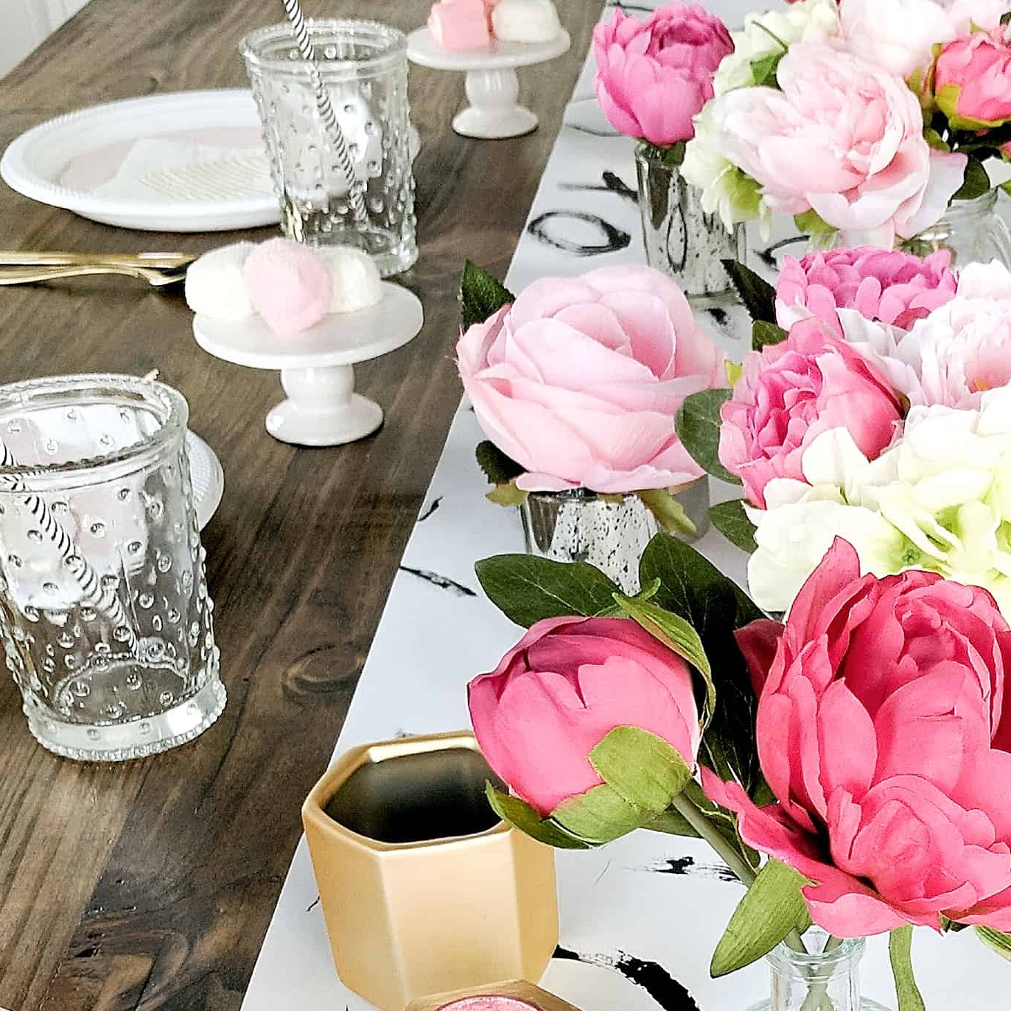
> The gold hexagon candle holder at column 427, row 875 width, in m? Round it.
I'd put it at 0.08 m.
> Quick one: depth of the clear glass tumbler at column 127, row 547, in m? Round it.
I'd estimate 0.99 m.
